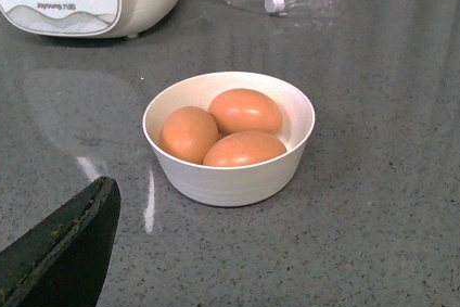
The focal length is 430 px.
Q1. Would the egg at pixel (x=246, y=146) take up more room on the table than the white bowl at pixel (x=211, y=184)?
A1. no

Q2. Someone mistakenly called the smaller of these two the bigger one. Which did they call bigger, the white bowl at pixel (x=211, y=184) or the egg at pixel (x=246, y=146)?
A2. the egg

